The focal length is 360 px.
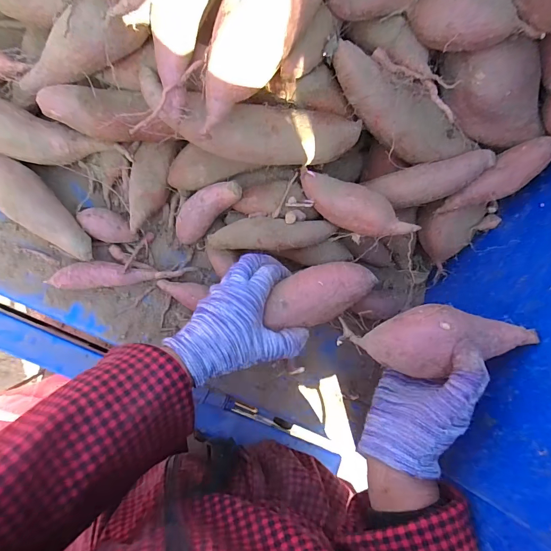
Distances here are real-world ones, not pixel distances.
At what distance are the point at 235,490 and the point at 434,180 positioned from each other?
39.1 centimetres

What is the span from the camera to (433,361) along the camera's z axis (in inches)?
11.53

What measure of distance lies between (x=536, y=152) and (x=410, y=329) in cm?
23.2

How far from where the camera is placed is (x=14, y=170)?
39.0 cm

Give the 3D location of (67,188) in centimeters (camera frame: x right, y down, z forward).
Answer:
(-26.9, -11.3, 46.4)

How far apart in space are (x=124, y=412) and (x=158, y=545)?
0.088 metres

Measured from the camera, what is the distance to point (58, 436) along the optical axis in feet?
0.791

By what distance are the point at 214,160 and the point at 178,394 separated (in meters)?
0.248

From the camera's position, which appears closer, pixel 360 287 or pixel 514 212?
pixel 360 287

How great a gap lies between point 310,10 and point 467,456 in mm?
406

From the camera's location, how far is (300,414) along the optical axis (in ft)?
1.548

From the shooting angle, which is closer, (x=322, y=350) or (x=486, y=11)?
(x=486, y=11)

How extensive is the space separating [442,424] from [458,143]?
293 millimetres

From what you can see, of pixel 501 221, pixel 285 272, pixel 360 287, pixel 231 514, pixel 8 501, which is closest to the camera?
pixel 8 501

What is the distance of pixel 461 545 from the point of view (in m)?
0.260

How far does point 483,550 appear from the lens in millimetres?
267

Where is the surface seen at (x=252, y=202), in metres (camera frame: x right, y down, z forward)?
(-0.026, -0.083, 0.411)

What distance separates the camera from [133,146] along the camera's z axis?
426 mm

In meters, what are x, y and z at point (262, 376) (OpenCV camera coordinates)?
(-0.017, 0.130, 0.462)

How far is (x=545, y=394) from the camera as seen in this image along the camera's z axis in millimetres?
282

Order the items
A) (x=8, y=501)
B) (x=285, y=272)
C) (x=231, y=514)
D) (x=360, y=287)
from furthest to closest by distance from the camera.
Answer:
1. (x=285, y=272)
2. (x=360, y=287)
3. (x=231, y=514)
4. (x=8, y=501)

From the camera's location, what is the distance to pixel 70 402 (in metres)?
0.253

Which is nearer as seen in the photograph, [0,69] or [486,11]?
[486,11]
